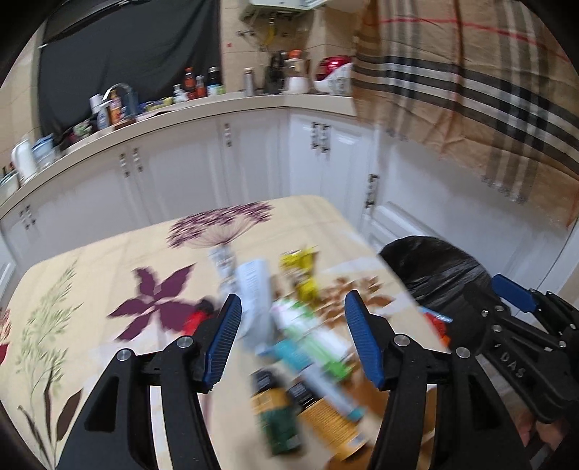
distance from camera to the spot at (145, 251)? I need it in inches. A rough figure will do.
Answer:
Roughly 11 inches.
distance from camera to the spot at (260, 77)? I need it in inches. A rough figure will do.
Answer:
Roughly 47 inches.
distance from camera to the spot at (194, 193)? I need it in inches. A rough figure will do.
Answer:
Roughly 40 inches.
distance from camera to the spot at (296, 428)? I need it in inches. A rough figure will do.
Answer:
Roughly 4 inches.
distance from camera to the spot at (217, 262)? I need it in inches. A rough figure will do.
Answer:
Roughly 10 inches.
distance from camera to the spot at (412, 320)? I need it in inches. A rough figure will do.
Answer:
Roughly 7 inches.
